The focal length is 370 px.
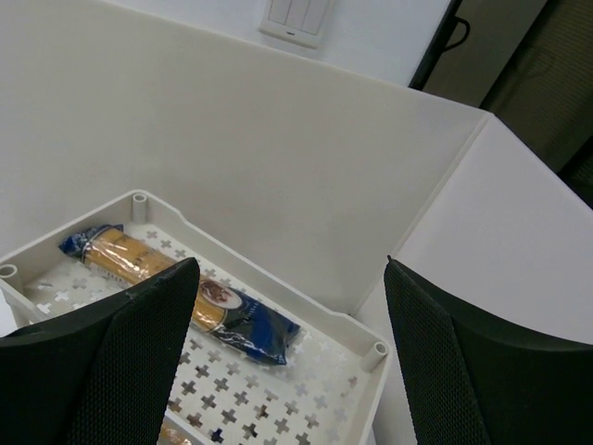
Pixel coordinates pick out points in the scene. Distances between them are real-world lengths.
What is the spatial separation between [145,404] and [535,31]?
3.523 meters

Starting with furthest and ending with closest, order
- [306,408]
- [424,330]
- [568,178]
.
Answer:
[568,178] → [306,408] → [424,330]

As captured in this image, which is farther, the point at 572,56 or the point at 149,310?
the point at 572,56

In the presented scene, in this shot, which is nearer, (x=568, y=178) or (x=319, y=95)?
(x=319, y=95)

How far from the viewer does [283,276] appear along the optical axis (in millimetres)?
774

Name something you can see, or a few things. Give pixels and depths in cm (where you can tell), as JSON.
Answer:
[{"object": "top tray", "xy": [320, 336], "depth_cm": 45.5}, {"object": "packet", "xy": [199, 301]}]

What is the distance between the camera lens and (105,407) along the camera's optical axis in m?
0.082

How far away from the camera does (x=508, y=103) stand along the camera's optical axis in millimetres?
3018

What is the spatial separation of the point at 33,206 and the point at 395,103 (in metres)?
0.605

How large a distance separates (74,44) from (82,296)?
0.307 meters

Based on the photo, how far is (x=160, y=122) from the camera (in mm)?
520

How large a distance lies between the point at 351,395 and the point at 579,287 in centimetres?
27.7

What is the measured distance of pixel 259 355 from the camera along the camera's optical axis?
37.9 centimetres

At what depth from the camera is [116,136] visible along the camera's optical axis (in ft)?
1.730

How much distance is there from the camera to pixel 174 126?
1.724 ft

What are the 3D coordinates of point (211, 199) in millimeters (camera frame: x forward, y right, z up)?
(620, -158, 34)

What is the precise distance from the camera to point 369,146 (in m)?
0.576

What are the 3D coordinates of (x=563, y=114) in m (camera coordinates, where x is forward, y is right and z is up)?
(2.541, 1.832, 0.745)
